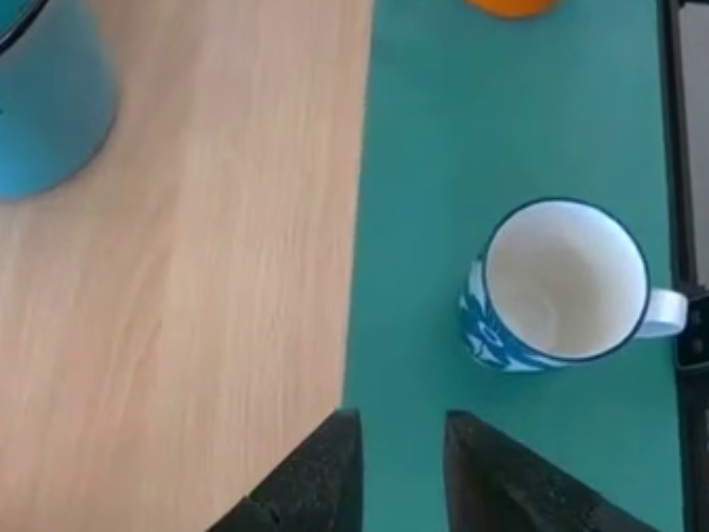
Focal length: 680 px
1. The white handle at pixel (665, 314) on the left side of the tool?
no
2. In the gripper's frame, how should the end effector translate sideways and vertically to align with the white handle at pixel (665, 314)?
0.151m right, 0.058m down
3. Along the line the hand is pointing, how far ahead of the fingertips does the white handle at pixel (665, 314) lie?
0.224m
